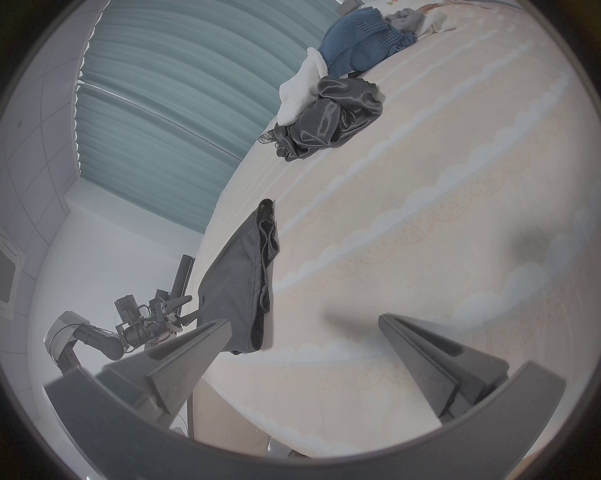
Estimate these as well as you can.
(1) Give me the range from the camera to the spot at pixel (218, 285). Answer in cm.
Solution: 29
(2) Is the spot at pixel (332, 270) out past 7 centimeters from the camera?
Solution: Yes.
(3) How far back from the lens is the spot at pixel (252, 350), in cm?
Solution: 15
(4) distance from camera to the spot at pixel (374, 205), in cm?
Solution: 12
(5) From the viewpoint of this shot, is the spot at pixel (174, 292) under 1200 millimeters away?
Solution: No.
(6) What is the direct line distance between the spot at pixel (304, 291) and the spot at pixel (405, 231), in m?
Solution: 0.10
